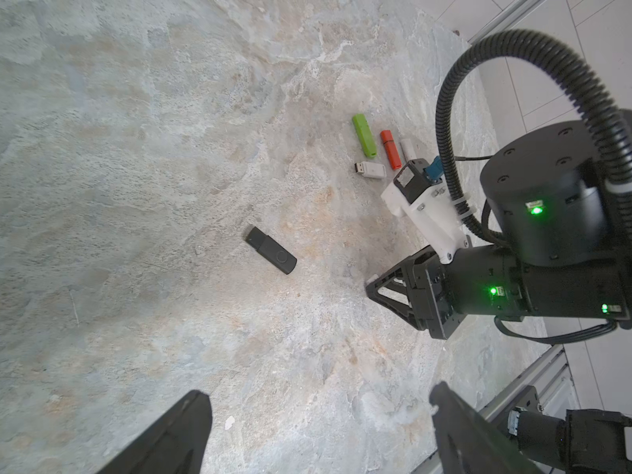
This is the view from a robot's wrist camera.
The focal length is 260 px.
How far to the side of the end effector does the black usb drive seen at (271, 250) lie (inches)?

It comes to 1.9 inches to the left.

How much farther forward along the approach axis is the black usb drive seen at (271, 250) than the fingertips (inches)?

Something like 6.4 inches.

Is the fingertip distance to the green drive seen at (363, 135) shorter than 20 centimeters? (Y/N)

N

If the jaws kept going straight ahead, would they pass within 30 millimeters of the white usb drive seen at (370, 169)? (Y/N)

N

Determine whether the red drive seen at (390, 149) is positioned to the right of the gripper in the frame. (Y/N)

Y

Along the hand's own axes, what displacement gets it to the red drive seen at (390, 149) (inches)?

In the gripper's own frame, the offset from the fingertips to the red drive seen at (390, 149) is 3.9 inches to the right, 1.4 inches up and 13.3 inches forward.

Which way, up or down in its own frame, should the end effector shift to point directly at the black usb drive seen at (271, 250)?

Move the gripper down.

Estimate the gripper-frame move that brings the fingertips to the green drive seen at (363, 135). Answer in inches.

Move 2.2 inches to the right, 2.1 inches up and 12.5 inches forward.

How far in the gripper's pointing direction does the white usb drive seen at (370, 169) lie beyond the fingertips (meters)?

0.294 meters from the fingertips.

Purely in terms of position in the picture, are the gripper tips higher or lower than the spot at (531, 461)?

The gripper tips are higher in the picture.

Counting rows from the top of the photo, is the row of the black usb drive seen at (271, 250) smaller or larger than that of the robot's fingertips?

The row number is smaller for the black usb drive seen at (271, 250).

